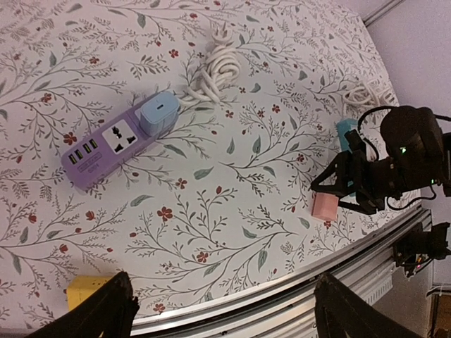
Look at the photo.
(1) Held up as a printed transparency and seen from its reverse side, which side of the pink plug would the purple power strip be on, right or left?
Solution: right
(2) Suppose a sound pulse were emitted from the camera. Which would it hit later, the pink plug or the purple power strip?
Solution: the pink plug
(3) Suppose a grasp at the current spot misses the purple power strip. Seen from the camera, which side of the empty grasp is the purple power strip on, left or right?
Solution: left
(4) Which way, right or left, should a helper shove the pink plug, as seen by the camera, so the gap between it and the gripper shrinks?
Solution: left
